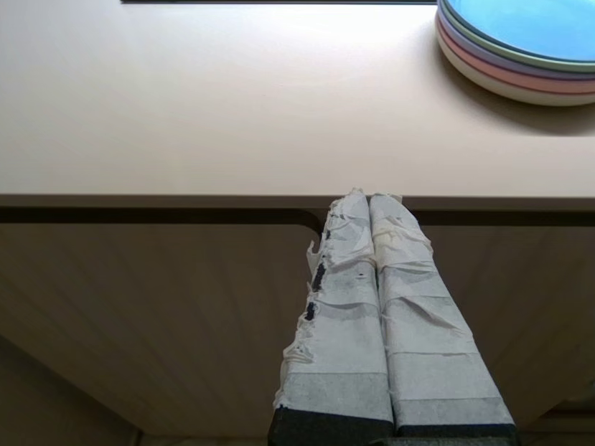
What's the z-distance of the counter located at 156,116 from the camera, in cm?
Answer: 36 centimetres
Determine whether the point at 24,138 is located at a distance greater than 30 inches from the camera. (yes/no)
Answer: no
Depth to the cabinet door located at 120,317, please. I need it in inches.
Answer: 19 inches
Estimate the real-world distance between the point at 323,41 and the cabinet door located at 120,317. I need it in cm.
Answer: 33 centimetres
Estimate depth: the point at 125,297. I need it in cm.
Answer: 45 centimetres
